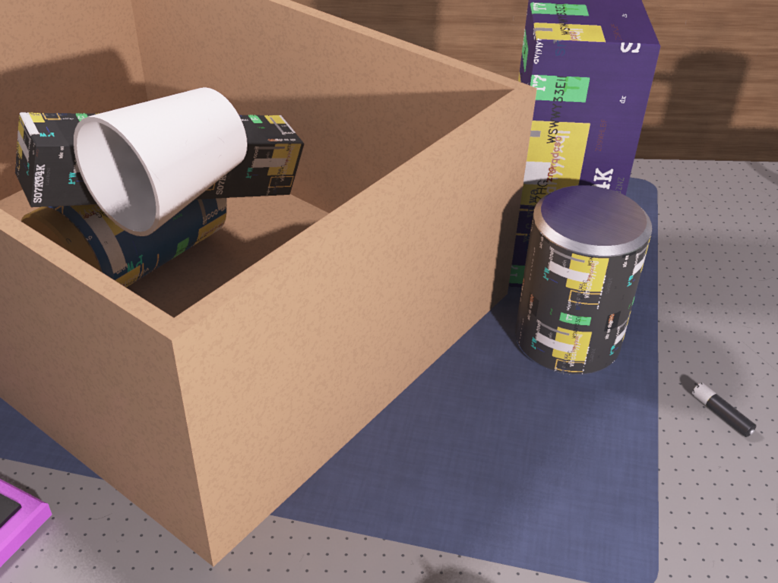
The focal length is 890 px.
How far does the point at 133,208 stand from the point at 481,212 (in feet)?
0.72

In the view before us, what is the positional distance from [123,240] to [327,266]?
22.0 cm

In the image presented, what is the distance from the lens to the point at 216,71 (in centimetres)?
73.9

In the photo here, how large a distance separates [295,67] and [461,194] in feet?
0.69

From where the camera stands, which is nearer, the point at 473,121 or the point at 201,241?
the point at 473,121

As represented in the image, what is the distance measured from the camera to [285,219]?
2.399ft

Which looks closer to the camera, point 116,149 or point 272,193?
point 116,149

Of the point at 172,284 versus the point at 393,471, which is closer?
the point at 393,471

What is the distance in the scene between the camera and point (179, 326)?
0.38 metres

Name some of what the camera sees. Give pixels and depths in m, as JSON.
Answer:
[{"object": "battery", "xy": [724, 410], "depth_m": 0.573}, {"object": "box", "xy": [582, 99], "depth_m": 0.573}]

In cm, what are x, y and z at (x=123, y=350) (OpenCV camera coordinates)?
(-12.4, 2.7, 41.5)

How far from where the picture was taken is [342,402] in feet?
1.73

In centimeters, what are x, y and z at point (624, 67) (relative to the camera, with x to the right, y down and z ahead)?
(14.7, -14.0, 55.7)

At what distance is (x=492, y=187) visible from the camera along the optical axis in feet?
1.87

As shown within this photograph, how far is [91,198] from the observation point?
0.58 m

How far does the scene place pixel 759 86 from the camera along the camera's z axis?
1.09 m

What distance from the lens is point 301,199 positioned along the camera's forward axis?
75.4 centimetres

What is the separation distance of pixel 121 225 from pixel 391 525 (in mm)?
245
